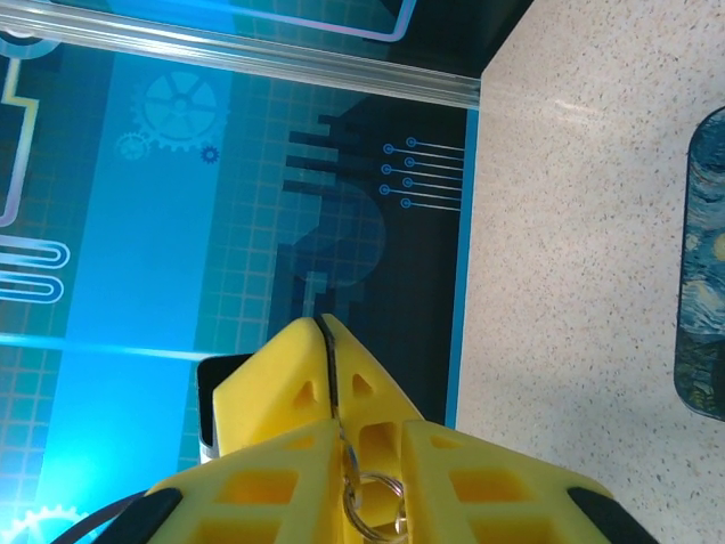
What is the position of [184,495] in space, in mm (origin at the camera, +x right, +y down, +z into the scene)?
(-26, 32, 63)

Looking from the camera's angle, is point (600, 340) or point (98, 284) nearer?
point (600, 340)

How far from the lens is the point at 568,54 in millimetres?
463

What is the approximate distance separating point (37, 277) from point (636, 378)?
2.569 ft

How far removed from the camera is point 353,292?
739 mm

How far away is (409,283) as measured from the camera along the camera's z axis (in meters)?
0.754

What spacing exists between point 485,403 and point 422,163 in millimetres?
419

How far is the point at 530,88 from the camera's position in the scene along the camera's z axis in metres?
0.542

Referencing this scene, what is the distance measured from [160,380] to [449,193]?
56.3cm

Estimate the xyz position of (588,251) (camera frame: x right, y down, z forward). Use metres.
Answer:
(0.198, -0.018, 0.389)

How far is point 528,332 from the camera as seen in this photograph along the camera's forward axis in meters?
0.476

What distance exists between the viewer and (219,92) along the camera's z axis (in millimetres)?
746

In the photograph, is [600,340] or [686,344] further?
[600,340]

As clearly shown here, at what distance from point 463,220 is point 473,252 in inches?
4.35

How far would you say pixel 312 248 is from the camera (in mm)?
739

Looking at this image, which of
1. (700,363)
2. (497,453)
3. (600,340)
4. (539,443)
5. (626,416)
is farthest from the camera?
(539,443)

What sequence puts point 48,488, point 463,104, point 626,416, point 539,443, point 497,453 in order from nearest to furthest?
point 497,453 < point 626,416 < point 539,443 < point 48,488 < point 463,104

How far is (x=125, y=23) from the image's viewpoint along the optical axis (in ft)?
2.311

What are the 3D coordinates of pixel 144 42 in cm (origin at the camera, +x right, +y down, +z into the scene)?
(-35.2, -37.0, 71.7)

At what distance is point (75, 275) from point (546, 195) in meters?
0.677

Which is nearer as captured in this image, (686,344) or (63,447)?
(686,344)

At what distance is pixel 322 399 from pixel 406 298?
65.7 centimetres

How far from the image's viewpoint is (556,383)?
41.1 cm
